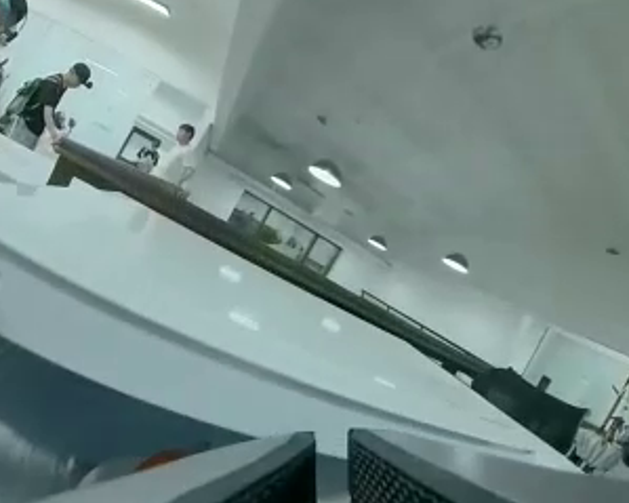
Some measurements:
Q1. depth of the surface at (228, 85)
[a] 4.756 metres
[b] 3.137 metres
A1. [b]

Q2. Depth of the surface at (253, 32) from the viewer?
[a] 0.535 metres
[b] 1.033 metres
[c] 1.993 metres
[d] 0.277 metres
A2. [c]

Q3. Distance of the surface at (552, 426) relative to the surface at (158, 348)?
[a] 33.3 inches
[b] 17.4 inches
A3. [a]

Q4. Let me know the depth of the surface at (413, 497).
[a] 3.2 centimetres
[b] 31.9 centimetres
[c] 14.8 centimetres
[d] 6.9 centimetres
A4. [d]

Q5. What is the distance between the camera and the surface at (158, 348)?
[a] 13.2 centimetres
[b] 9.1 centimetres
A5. [b]

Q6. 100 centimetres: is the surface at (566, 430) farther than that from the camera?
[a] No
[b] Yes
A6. [a]

